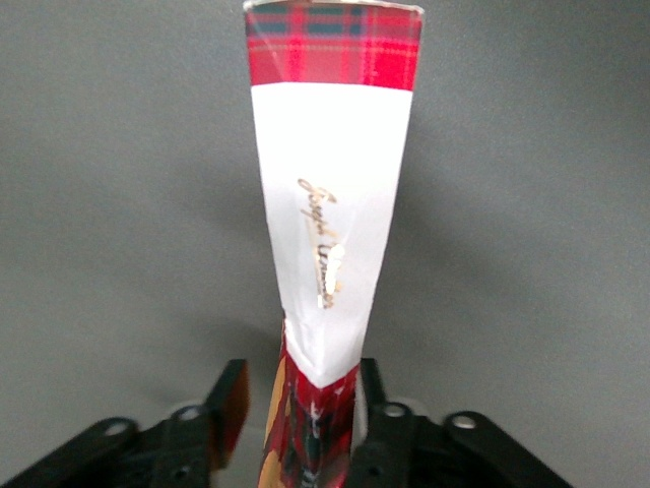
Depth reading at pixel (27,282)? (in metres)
Depth: 0.230 m.
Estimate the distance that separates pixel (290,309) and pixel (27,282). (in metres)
My estimate is 0.208 m.
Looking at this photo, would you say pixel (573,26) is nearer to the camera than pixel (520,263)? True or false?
true
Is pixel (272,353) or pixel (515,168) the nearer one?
Pixel (515,168).
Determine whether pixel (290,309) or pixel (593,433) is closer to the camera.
Pixel (290,309) is closer.
